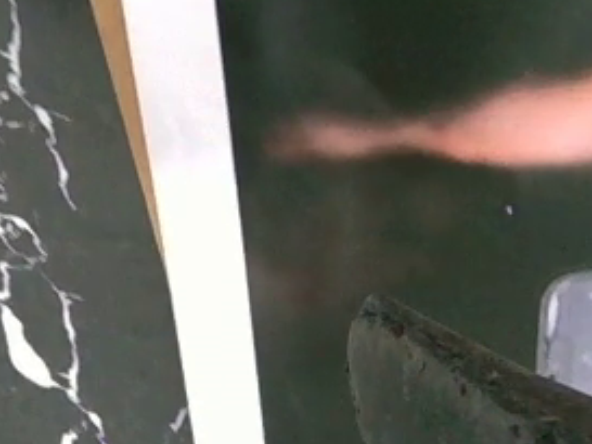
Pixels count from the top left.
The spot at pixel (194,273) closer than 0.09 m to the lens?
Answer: No.
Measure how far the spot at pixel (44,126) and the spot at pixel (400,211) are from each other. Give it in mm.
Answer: Approximately 73 mm.
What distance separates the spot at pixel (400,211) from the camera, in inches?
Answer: Approximately 7.6 in.
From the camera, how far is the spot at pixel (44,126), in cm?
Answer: Approximately 18.9 cm.
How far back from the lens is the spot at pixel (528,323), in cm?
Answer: Approximately 20.4 cm.
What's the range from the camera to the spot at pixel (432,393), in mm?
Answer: Approximately 121 mm.
